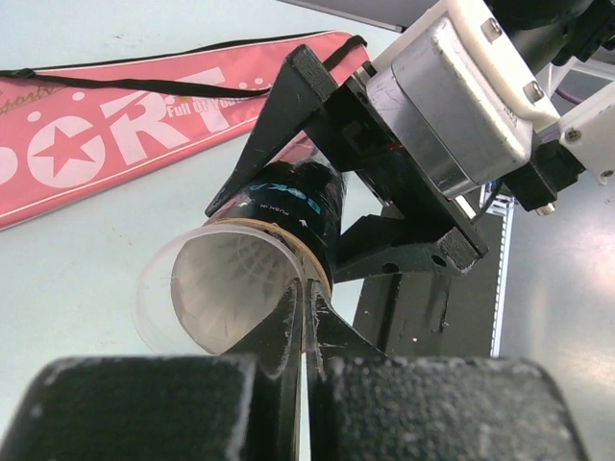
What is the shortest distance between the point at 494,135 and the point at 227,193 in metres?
0.146

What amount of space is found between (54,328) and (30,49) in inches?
17.01

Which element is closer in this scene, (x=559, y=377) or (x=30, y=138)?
(x=559, y=377)

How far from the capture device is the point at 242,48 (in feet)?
1.871

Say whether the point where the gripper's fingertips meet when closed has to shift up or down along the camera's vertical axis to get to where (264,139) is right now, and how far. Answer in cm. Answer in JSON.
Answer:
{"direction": "up", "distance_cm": 6.2}

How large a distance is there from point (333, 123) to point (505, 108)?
102 mm

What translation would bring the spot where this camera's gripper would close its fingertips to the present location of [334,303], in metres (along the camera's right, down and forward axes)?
(0.030, 0.064, 0.294)

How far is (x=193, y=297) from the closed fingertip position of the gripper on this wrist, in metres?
0.050

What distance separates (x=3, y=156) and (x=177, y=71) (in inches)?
9.79

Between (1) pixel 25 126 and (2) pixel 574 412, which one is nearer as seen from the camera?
(2) pixel 574 412

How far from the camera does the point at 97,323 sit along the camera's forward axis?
41.5 centimetres

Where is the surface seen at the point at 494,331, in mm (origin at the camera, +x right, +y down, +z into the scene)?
(215, 115, 437)

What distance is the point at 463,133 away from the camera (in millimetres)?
93

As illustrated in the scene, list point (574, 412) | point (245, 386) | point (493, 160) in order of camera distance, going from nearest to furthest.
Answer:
point (245, 386), point (493, 160), point (574, 412)

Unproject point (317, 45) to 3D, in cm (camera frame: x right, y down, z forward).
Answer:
(1.0, -28.9, 57.5)

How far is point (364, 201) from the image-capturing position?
19.54 inches

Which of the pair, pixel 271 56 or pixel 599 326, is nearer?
pixel 599 326

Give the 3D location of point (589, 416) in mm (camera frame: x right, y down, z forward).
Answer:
(306, 201, 409)

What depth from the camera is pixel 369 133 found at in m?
0.174

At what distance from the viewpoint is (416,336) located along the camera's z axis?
0.431 meters

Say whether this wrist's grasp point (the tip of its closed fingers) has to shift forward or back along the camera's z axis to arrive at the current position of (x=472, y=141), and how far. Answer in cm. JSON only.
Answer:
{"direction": "back", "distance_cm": 5.6}

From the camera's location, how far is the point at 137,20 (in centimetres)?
59.8

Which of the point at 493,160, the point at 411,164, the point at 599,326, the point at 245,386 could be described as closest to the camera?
the point at 245,386

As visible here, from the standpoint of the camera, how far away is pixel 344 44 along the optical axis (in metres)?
0.571

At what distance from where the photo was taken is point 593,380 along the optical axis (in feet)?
1.392

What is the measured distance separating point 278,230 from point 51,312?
398 mm

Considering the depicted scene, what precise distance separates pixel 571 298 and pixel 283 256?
1.515 feet
